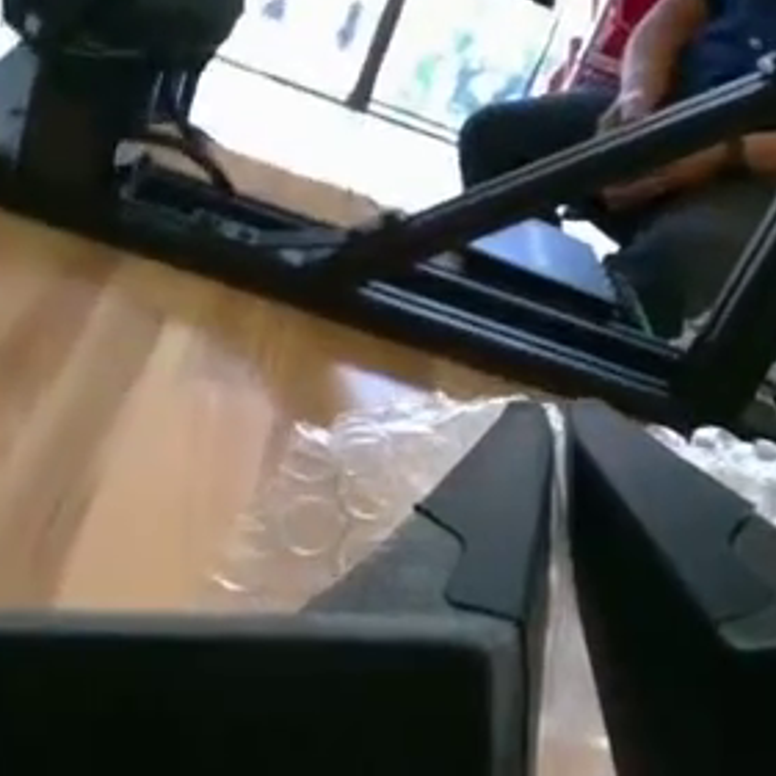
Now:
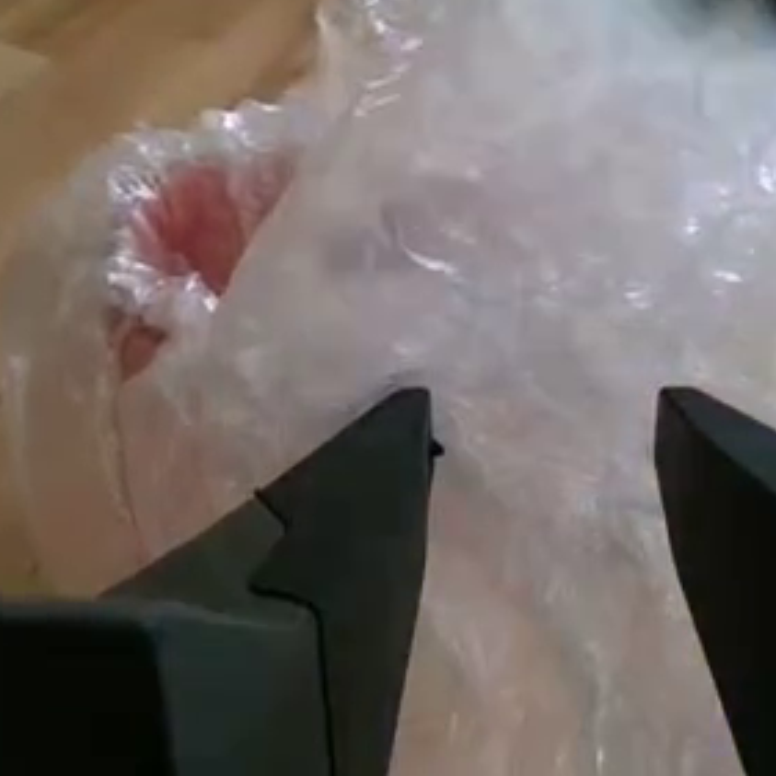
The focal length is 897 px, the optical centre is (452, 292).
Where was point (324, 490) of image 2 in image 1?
on the gripper
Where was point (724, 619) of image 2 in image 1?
on the gripper
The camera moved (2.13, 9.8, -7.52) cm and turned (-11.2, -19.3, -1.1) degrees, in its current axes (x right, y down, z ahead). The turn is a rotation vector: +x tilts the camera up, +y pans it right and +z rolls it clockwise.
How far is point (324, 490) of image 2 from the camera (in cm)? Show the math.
Same point in image 1: it moves with the camera, so can't triangulate
Depth ≈ 7.8 cm
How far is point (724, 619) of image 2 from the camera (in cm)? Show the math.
Same point in image 1: it moves with the camera, so can't triangulate
Depth ≈ 8.9 cm
